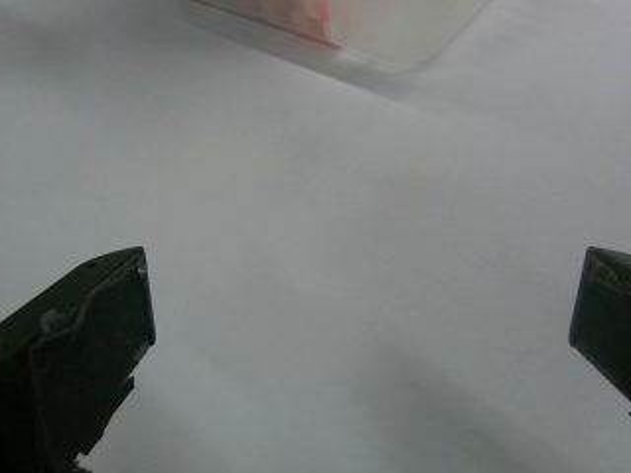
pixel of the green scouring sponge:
Not in view.
measured depth of the surface at (478,304):
162 millimeters.
the surface at (162,389) z distance from camera:
158 millimeters.
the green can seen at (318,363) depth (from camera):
Not visible.
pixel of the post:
Not in this picture.
